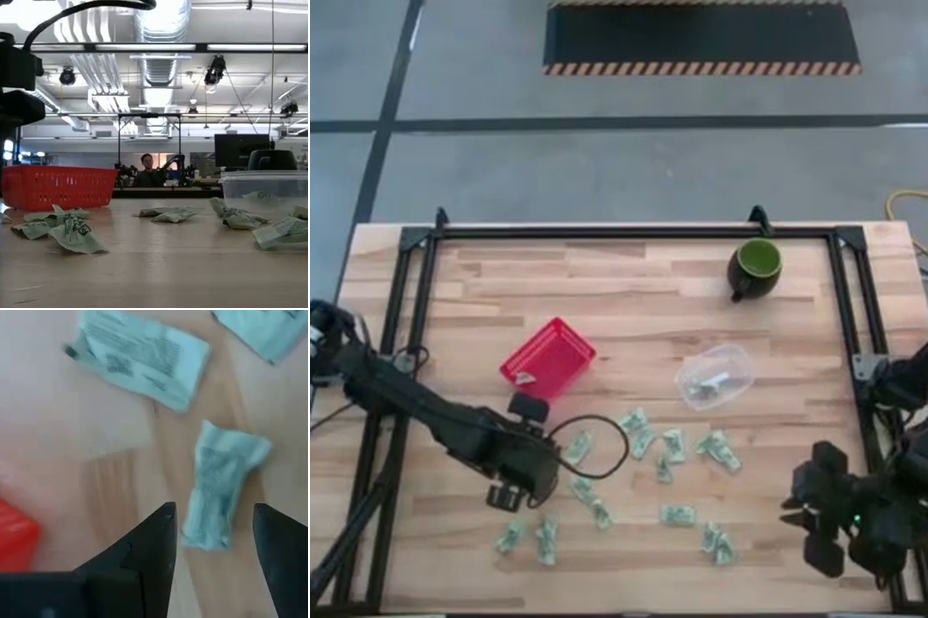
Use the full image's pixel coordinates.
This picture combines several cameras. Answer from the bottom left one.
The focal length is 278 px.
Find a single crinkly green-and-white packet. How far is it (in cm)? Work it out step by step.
Position in the image: (219, 485)
Endpoints: (203, 549), (238, 430)
Size in pixels = √((238 − 203)² + (549 − 430)²) = 124 px
Real size ≈ 5.5 cm
Depth = focal length × real size ÷ size in pixels = 278 × 5.5 ÷ 124 = 12.3 cm
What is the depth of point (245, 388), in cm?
11.8
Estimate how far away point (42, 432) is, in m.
0.139
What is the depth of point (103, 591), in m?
0.039
